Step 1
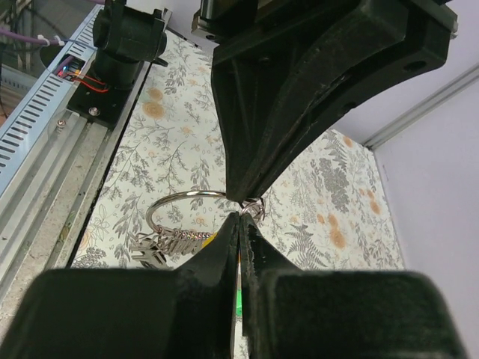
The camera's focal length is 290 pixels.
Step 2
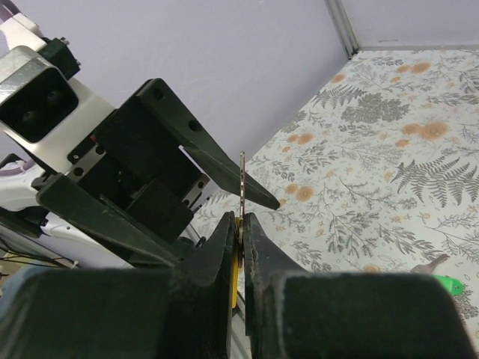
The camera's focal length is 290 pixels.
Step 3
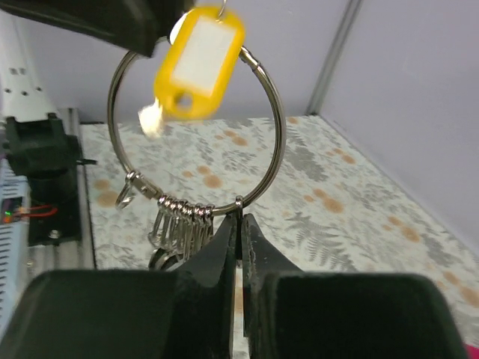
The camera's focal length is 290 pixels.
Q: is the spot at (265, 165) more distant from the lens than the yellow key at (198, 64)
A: Yep
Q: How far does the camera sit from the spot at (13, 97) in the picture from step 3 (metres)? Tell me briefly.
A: Approximately 0.378 metres.
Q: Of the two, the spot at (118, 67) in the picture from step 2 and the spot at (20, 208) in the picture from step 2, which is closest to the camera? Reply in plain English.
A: The spot at (20, 208) in the picture from step 2, I think.
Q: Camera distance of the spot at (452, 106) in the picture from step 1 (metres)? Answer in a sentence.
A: It's 0.787 metres away.
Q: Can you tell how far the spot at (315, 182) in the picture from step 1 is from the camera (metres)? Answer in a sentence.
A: The spot at (315, 182) in the picture from step 1 sits about 0.676 metres away.
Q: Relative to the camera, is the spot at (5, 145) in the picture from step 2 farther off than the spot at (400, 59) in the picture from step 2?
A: Nope
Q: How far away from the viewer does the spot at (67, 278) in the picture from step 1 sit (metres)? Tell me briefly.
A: Approximately 0.034 metres.
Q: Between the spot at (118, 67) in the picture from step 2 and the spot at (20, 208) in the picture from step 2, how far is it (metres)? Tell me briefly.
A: Looks like 0.364 metres.
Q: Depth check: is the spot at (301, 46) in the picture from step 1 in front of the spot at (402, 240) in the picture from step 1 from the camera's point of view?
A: Yep
